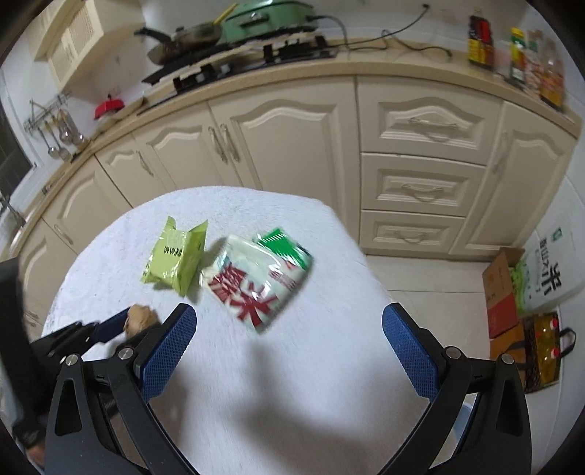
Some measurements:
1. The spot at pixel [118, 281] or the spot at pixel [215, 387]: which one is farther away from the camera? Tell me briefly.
The spot at pixel [118, 281].
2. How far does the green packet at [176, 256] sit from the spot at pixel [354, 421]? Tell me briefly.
~16.8cm
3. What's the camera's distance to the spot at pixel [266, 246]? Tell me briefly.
15.5cm.
